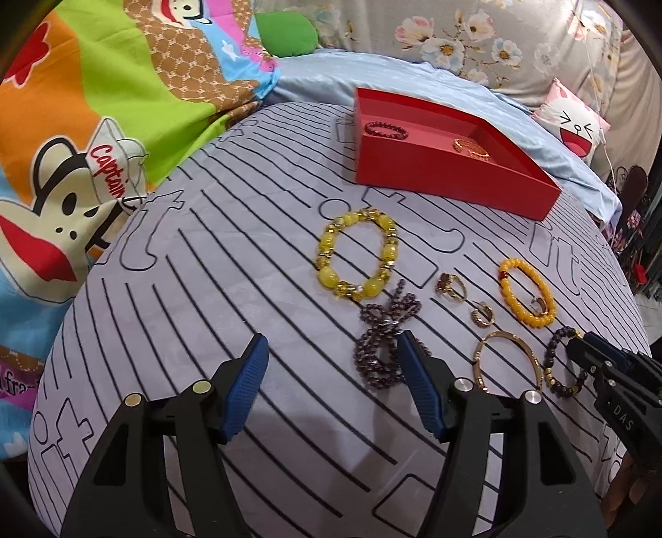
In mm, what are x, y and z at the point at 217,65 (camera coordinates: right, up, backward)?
(-214, 384, -330)

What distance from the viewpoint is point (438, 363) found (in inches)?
3.45

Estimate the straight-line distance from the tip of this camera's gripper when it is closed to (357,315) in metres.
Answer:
0.022

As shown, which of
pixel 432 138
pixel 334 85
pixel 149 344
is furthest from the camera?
pixel 334 85

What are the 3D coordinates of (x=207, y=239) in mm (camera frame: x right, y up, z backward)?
(-90, 21, -169)

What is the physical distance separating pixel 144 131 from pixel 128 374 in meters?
0.271

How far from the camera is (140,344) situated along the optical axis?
0.115m

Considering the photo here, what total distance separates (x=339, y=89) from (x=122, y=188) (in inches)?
17.68

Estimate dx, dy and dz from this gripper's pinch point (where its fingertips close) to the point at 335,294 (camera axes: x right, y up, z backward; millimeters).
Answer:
(3, 20, -21)

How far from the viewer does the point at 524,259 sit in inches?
7.34

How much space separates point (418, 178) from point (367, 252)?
97mm

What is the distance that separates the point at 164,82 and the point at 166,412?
0.430 m

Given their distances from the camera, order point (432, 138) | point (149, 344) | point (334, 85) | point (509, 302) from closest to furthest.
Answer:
point (149, 344), point (509, 302), point (432, 138), point (334, 85)

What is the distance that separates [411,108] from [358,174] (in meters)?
0.257

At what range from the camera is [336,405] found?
0.111 meters

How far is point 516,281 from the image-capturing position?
0.170 meters

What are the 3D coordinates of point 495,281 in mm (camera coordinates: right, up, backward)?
(127, -10, -168)

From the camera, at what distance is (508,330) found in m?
0.142

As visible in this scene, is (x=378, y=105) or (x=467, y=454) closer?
(x=467, y=454)

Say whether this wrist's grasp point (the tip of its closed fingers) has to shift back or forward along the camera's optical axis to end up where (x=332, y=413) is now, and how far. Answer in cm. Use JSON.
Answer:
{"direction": "back", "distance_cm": 2.2}

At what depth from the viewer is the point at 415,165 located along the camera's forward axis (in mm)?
202

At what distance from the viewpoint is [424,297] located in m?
0.155

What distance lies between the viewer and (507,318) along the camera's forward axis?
0.148m

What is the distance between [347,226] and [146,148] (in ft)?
0.839

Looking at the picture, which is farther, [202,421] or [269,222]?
[269,222]

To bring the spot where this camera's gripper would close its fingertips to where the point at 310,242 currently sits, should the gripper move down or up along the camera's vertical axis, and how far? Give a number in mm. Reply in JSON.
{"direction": "up", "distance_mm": 53}

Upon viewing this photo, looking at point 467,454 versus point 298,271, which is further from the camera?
point 298,271
